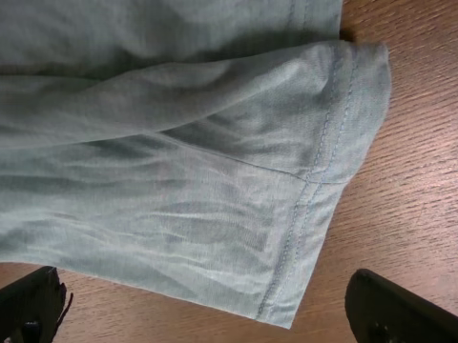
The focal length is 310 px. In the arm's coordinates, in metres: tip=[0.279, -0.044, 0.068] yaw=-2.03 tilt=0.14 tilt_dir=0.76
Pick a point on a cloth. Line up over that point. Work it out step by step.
Cloth: pixel (137, 133)
Spot straight below the gripper: (222, 185)
Gap right in the image ≈ -0.045 m
Gap up in the image ≈ 0.026 m
Image right, in the arm's axes = (cos(yaw), sin(yaw)) = (cos(-2.03), sin(-2.03)) = (-0.443, -0.896)
Image up, in the arm's axes = (-sin(yaw), cos(yaw)) = (0.896, -0.443)
Move = gap right × image right + gap up × image up = -0.045 × (-0.443, -0.896) + 0.026 × (0.896, -0.443) = (0.043, 0.029) m
Target = tip + move = (0.279, -0.044) + (0.043, 0.029) = (0.322, -0.015) m
Length of the move = √(0.043² + 0.029²) = 0.052 m
Lined up already (within 0.02 m)? 0.052 ≥ 0.02, so no
